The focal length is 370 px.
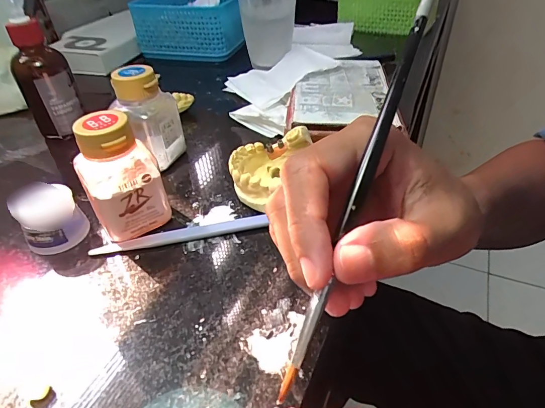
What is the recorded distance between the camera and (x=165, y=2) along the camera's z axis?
0.461 metres

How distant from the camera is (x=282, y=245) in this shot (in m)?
0.151

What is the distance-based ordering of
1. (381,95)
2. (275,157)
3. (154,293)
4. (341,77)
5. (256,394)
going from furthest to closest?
(341,77) → (381,95) → (275,157) → (154,293) → (256,394)

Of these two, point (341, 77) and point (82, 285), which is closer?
point (82, 285)

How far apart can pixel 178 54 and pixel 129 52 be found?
6.4 cm

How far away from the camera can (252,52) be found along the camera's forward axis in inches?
16.85

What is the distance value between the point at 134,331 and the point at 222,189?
0.388 ft

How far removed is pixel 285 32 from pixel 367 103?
15.8 centimetres

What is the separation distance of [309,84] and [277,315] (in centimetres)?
23.8

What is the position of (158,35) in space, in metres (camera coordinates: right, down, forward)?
(-0.147, -0.217, 0.481)

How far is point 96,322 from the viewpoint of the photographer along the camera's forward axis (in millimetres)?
188

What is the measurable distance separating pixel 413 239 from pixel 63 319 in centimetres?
17.3

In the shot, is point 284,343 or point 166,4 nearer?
point 284,343

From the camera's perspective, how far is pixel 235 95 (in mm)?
389

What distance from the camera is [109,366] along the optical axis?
172 millimetres

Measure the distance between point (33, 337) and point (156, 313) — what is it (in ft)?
0.193

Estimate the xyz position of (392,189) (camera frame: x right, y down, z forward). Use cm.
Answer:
(5.2, -0.6, 16.2)

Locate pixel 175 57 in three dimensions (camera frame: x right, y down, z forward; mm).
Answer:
(-128, -194, 492)

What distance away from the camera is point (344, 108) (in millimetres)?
316

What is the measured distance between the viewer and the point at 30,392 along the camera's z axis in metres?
0.164

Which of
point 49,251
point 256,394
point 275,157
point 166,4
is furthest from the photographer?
point 166,4

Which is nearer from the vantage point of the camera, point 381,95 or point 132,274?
point 132,274

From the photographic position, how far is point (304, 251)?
5.24 inches
